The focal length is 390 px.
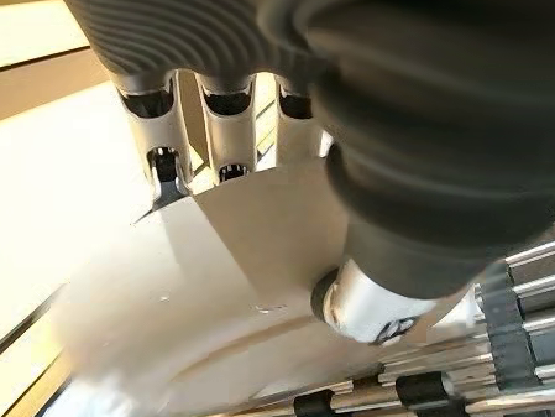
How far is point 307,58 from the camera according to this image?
0.08 m

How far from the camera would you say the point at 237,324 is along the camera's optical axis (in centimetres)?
12.0

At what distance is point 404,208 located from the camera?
0.06 metres

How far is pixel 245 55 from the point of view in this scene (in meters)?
0.08

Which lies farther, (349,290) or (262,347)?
(262,347)

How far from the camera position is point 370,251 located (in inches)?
2.94

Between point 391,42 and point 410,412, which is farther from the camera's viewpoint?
point 410,412

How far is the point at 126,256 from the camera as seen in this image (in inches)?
4.46

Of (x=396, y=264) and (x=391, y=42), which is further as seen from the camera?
(x=396, y=264)

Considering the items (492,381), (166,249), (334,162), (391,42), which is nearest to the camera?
(391,42)

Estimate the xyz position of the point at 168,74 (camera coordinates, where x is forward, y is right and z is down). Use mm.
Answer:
(102, -28, -33)

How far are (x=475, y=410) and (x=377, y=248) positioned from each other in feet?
0.42

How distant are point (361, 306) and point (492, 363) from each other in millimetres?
103

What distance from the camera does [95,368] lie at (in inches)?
5.21

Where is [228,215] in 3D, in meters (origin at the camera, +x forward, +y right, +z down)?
(0.108, -0.014, 0.002)

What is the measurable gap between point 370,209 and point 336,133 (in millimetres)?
14

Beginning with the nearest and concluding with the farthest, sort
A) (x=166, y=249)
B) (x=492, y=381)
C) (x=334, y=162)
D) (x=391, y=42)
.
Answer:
1. (x=391, y=42)
2. (x=334, y=162)
3. (x=166, y=249)
4. (x=492, y=381)

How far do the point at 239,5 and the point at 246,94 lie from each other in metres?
0.07

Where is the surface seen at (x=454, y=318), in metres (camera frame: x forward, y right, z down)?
(0.129, 0.059, 0.037)

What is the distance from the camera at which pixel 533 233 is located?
6.3cm

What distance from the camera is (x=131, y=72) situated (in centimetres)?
9.7

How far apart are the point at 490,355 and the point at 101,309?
0.15 meters
